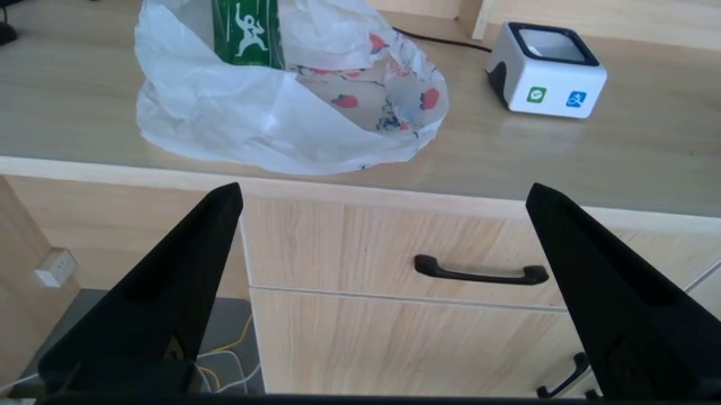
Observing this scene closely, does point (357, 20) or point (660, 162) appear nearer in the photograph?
point (660, 162)

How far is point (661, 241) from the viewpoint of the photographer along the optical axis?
0.33 m

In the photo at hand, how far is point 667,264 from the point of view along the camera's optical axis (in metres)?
0.35

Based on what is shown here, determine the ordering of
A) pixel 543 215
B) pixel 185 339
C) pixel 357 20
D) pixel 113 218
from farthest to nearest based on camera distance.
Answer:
pixel 113 218, pixel 357 20, pixel 543 215, pixel 185 339

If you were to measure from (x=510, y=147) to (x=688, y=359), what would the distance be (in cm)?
31.0

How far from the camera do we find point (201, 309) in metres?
0.10

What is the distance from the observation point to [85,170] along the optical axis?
275 mm

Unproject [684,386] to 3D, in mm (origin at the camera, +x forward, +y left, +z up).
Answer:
(67, -58, -32)

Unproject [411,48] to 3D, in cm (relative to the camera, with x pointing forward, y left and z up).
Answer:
(38.1, -5.2, 16.5)

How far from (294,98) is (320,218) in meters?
0.12

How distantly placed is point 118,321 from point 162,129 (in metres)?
0.26

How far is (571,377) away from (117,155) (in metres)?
0.56

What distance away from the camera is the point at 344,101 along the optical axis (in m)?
0.38

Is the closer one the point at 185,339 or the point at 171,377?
the point at 171,377

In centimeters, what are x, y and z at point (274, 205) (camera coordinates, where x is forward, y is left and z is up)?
(30.2, 7.1, 0.3)

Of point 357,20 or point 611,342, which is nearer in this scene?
point 611,342

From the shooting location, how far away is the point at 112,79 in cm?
37.0

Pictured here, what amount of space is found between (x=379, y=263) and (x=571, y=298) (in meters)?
0.25

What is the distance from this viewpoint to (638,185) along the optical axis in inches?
13.12

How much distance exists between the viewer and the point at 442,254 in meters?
0.34

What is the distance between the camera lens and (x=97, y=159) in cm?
27.7

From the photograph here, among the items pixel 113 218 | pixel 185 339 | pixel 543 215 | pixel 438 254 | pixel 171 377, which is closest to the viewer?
pixel 171 377
